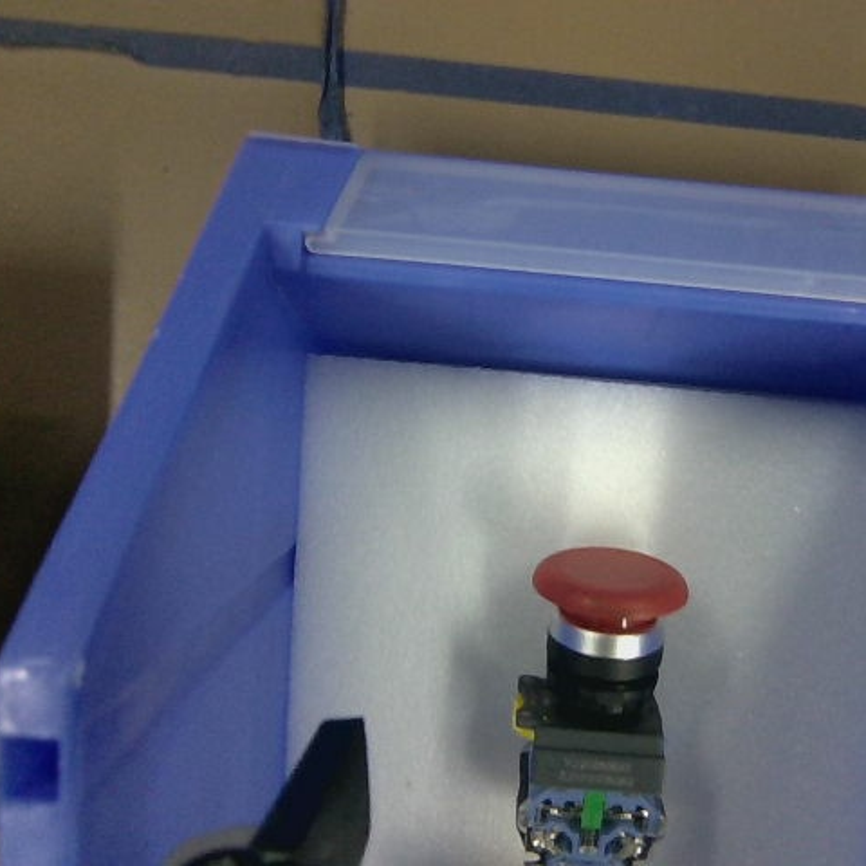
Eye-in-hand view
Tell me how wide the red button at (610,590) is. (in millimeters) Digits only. 37
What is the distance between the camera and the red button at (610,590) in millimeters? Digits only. 200
